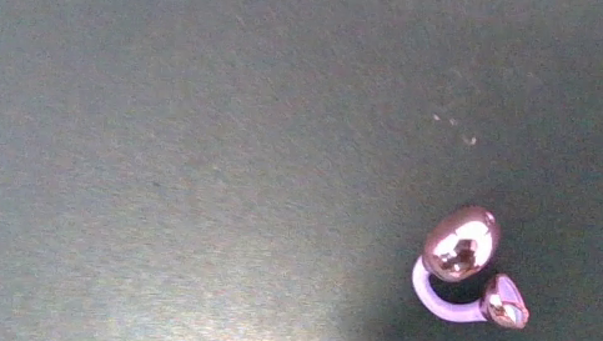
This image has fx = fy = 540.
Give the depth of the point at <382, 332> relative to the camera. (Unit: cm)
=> It's 13.3 centimetres away.
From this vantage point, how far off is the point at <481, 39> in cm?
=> 12.5 centimetres or so.
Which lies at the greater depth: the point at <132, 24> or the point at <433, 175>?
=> The point at <132, 24>, by depth.
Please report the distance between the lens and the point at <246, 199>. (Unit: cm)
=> Estimated at 14.2 centimetres.
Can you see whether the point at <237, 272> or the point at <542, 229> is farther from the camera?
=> The farther one is the point at <237, 272>.
